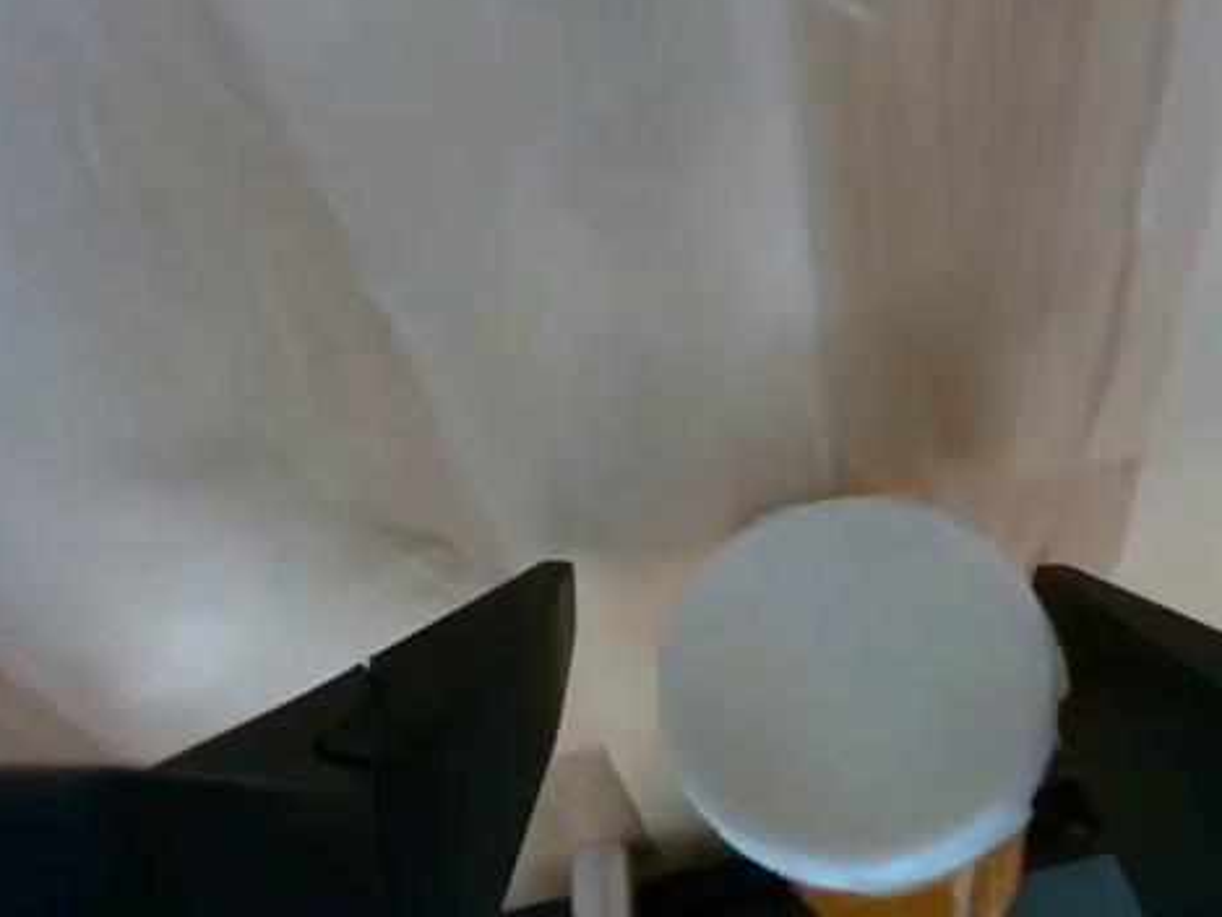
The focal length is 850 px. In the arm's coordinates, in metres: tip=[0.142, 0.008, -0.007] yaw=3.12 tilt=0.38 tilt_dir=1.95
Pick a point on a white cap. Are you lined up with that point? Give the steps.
White cap: at (861, 663)
Spot straight below the gripper: (808, 598)
Gap right in the picture ≈ 0.000 m
Gap up in the picture ≈ 0.013 m, ignoring height (the point only appears below the landing spot because of the viewpoint)
Picture right, in the arm's axes = (cos(yaw), sin(yaw)) = (cos(3.12), sin(3.12)) = (-1.000, 0.022)
Picture up, in the arm's axes = (-sin(yaw), cos(yaw)) = (-0.022, -1.000)
Move = gap right × picture right + gap up × picture up = 0.000 × (-1.000, 0.022) + 0.013 × (-0.022, -1.000) = (0.000, -0.013) m
Goal = tip + move = (0.142, 0.008) + (0.000, -0.013) = (0.142, -0.005) m
Distance to move = √(0.000² + (-0.013)²) = 0.013 m
Lined up (within 0.02 m)? 0.013 < 0.02, so yes
